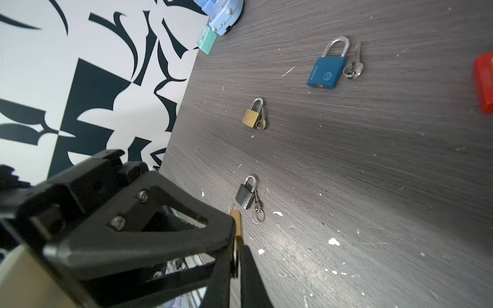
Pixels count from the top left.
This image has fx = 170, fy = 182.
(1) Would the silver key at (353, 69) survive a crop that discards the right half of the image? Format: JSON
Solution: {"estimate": "no"}
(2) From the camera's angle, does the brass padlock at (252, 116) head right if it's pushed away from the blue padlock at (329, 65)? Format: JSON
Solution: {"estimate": "no"}
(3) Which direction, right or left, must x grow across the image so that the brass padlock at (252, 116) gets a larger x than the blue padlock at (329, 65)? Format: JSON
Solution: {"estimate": "left"}
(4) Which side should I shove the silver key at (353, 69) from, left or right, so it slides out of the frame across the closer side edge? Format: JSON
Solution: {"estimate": "left"}
